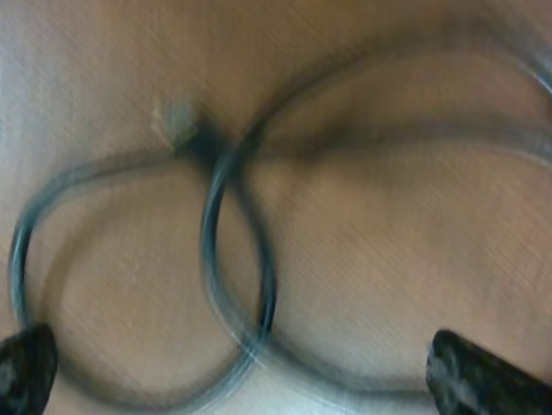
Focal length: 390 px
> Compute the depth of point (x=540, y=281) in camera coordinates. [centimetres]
15.7
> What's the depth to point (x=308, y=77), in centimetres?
14.9
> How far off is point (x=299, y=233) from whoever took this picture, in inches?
6.0
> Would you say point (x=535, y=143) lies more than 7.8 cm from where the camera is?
Yes
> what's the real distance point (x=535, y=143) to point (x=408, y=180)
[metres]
0.049
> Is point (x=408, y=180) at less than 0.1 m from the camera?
No
